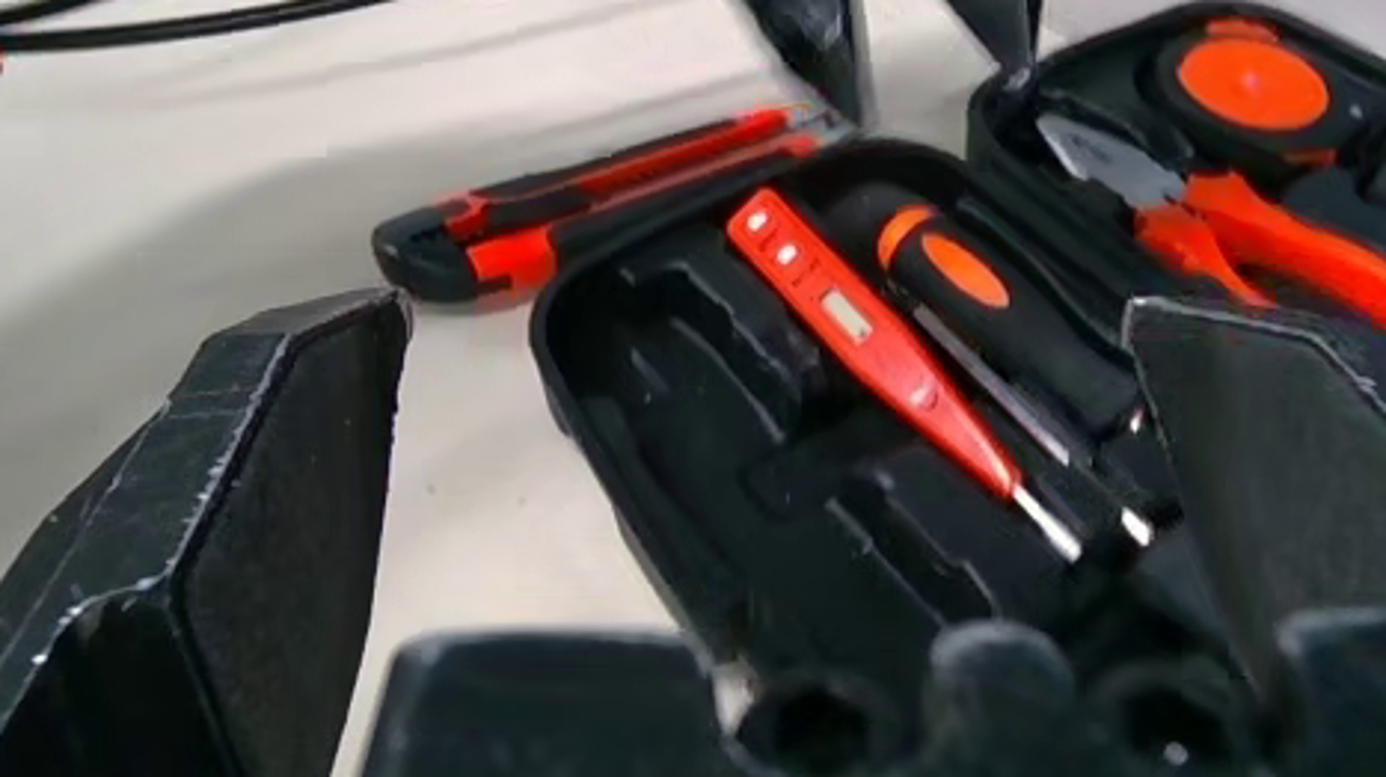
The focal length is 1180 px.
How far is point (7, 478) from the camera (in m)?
0.284
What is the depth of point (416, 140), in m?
0.374
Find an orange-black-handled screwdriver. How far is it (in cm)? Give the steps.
Pixel: (770, 232)
Endpoints: (742, 206), (1078, 554)
Size in the image = sqrt((1078 - 742)**2 + (554 - 206)**2) = 484 px
True size ~ 12.2 cm
Distance = focal length * true size / size in the image = 1180 * 12.2 / 484 = 29.7 cm
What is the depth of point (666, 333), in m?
0.307
